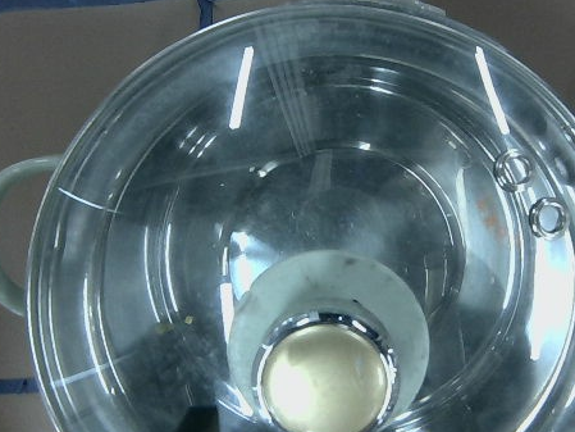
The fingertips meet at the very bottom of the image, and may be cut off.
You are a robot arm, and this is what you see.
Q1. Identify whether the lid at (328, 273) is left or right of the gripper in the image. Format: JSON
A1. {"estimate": "left"}

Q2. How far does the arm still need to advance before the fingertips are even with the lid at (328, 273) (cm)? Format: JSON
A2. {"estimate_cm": 3.9}

